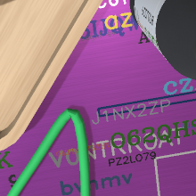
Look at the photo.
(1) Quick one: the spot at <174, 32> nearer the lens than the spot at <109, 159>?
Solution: Yes.
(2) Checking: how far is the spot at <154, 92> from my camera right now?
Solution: About 32.5 centimeters.
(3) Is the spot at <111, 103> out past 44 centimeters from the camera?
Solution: No.
